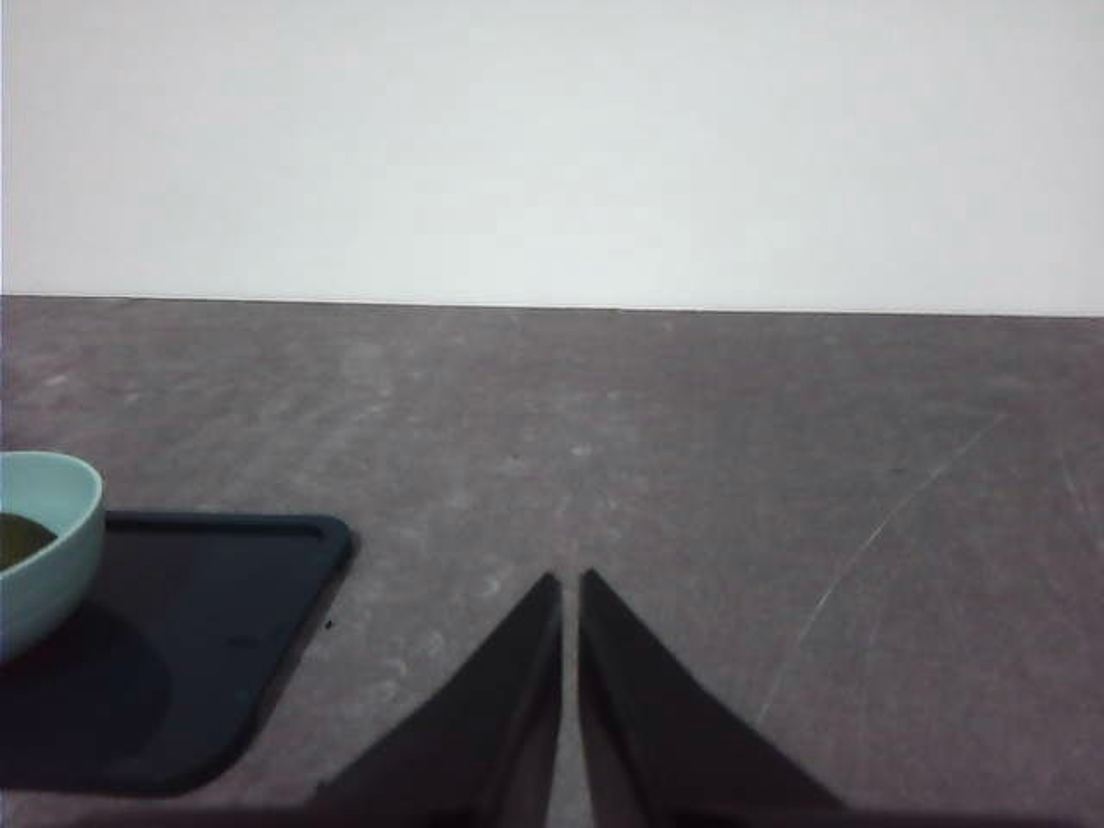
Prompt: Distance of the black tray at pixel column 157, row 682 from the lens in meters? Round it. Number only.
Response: 0.31

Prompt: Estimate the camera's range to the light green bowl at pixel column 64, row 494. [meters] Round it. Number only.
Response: 0.35

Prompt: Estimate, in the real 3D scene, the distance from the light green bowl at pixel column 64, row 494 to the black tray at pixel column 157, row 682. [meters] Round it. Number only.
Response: 0.11

